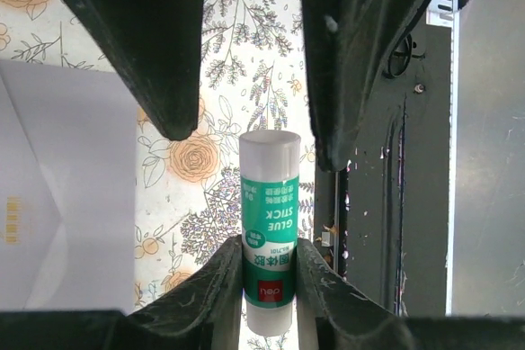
Give the true size of the glue stick along its longest axis. [inches] Return JSON. Answer: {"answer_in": 2.9}
For a two-finger grasp, how wide is the glue stick in inches? Return JSON. Answer: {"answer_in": 0.7}
Which is the more faraway one, the envelope or the glue stick? Return JSON. Answer: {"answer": "envelope"}
